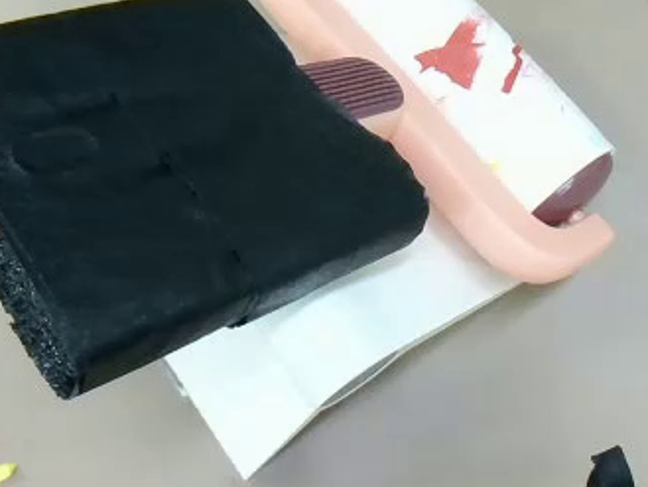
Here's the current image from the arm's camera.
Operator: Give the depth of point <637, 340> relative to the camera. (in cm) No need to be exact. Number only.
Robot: 23
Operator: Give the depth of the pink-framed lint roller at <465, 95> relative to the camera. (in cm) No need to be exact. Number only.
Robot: 19
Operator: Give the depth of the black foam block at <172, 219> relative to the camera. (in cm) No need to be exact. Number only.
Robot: 12
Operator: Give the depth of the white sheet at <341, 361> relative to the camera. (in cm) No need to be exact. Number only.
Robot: 15
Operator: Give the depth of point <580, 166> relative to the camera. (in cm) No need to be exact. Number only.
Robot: 19
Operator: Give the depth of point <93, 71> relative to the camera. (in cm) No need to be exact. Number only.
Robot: 13
